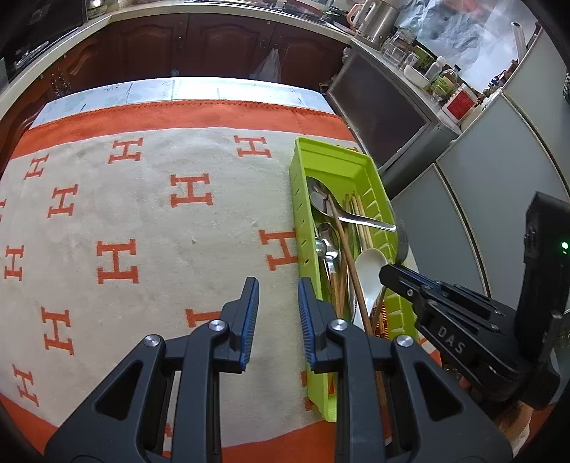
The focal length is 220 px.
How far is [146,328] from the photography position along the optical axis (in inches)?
5.84

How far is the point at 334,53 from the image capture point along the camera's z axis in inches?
31.01

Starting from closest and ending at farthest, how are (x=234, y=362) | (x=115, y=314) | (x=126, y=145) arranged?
(x=234, y=362)
(x=115, y=314)
(x=126, y=145)

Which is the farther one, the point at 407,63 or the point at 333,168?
the point at 407,63

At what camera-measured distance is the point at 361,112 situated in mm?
764

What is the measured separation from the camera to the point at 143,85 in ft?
0.97

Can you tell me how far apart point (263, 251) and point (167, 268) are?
95 millimetres

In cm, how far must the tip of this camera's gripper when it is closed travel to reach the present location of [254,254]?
8.7

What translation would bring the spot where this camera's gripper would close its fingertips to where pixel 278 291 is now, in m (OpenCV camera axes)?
(-0.001, 0.030, 0.072)

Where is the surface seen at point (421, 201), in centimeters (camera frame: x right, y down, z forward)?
(43.9, -6.8, 56.7)

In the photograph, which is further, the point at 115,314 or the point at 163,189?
the point at 163,189

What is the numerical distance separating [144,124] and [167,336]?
0.28 metres

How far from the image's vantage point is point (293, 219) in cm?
24.7

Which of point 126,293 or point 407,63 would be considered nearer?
point 126,293

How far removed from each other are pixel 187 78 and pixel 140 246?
0.35 m

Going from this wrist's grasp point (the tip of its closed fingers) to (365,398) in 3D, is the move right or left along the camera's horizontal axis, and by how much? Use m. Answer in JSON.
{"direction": "right", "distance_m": 0.025}

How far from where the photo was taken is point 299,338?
186mm

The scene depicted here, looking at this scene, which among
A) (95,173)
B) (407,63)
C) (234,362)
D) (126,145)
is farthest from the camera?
(407,63)

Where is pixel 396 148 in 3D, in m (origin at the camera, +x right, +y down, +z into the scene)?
(0.394, -0.251, 0.629)

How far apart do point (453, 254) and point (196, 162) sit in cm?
63.8

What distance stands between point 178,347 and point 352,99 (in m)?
1.01

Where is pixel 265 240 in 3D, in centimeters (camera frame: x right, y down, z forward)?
(-1.3, 1.8, 22.4)

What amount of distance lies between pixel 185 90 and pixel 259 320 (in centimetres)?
38.3

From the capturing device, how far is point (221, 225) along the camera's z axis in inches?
8.54

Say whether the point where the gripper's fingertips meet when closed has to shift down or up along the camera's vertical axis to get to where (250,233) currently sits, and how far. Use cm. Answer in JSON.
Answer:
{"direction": "up", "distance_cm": 2.5}

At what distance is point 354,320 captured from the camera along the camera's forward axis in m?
0.19

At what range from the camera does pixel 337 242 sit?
0.23m
